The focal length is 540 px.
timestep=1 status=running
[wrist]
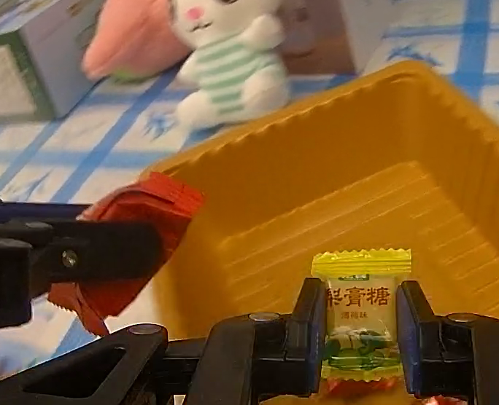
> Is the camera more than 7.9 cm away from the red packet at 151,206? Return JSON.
{"value": true}
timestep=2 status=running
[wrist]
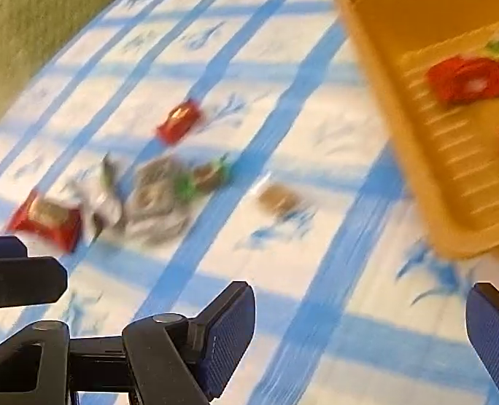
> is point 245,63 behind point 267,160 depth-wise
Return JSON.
{"value": true}
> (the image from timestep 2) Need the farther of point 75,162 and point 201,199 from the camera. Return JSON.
{"value": "point 75,162"}
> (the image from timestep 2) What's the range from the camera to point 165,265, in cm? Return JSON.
{"value_cm": 39.6}
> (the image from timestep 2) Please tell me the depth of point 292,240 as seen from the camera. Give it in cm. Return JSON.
{"value_cm": 36.0}
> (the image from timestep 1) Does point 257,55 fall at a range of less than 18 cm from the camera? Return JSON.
{"value": false}
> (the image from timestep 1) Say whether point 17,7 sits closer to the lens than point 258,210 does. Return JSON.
{"value": false}
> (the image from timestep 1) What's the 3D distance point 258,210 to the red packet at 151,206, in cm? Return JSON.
{"value_cm": 20.8}
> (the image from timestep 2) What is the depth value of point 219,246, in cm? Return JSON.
{"value_cm": 38.5}
